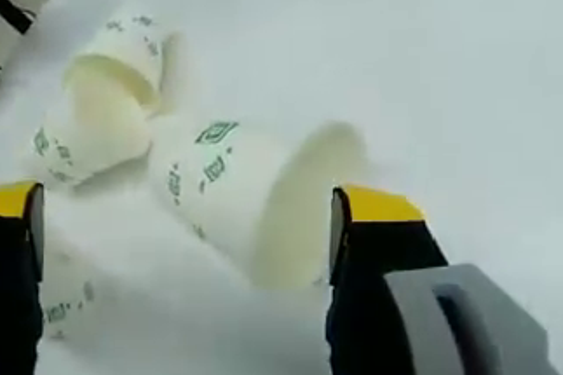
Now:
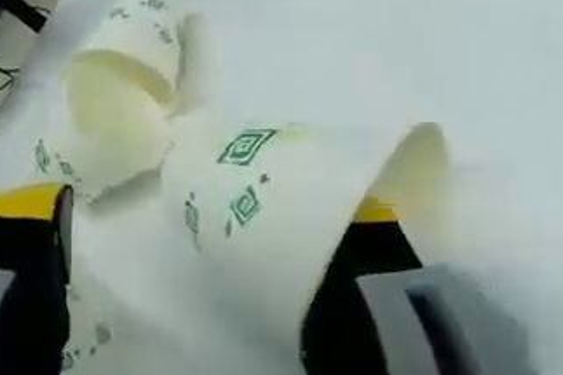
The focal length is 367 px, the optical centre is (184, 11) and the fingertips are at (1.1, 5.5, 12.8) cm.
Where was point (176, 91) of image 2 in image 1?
[159, 95]
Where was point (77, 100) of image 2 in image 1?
[75, 97]
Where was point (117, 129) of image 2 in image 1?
[107, 123]
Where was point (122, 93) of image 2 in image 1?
[112, 94]
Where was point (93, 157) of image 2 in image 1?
[85, 145]
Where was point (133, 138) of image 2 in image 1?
[119, 132]
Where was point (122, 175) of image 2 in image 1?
[108, 162]
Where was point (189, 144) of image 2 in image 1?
[170, 134]
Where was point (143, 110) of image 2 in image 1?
[128, 110]
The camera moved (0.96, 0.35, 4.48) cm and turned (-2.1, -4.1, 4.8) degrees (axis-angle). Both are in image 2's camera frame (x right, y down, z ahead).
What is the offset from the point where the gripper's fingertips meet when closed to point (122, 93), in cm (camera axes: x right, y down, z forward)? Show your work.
Same point in image 1: (112, 94)
Lens distortion: small
Corrected for the turn = (112, 94) rotated by (2.1, 4.1, -4.8) degrees = (146, 84)
Shift in x = 146 - 122 = 24 px
Pixels from centre = 146 - 184 = -38 px
Depth = (focal length · move right - pixels from centre · move ahead) / shift = (367 · 0.96 - (-38) · 4.48) / 24 = (352.32 - (-170.24)) / 24 = 522.56 / 24 = 21.8 cm
Right of the camera ≈ -3.8 cm
Down from the camera ≈ 5.0 cm
From the fingertips = (right, down, depth) - fingertips = (-3.8, 5.0, 21.8) - (1.1, 5.5, 12.8) = (-4.9, -0.5, 9.0) cm
Would closing now pinch that exact spot? no
